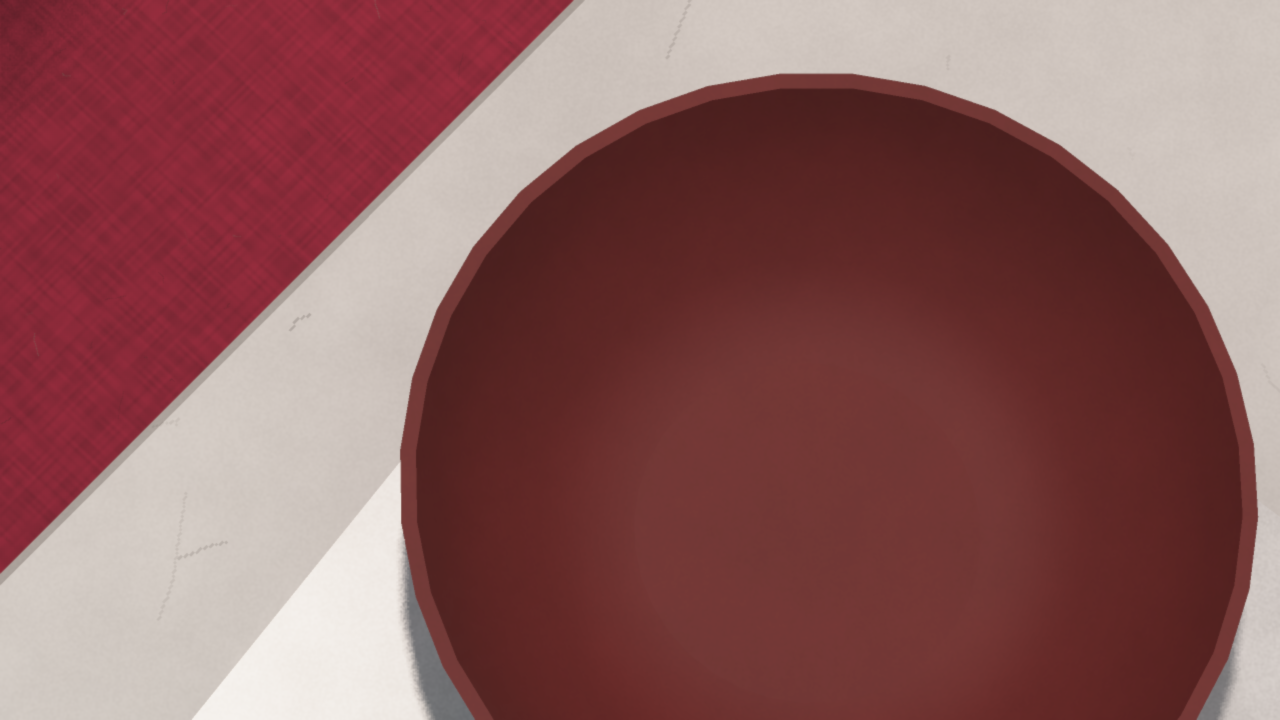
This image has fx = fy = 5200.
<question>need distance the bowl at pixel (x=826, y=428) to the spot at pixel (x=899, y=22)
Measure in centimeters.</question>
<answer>Around 8.8 centimeters.</answer>
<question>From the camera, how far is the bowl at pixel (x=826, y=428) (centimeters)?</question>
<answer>Around 103.0 centimeters.</answer>
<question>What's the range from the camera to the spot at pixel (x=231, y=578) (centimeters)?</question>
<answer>Around 101.7 centimeters.</answer>
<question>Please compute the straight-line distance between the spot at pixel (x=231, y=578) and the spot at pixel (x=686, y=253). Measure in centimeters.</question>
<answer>Around 11.0 centimeters.</answer>
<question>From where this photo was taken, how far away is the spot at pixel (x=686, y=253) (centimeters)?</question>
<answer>Around 102.5 centimeters.</answer>
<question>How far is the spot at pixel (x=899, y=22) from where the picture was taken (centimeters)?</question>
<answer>Around 105.8 centimeters.</answer>
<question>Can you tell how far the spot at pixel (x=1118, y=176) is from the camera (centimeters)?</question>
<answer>Around 105.3 centimeters.</answer>
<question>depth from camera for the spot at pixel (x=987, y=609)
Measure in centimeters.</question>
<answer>Around 102.3 centimeters.</answer>
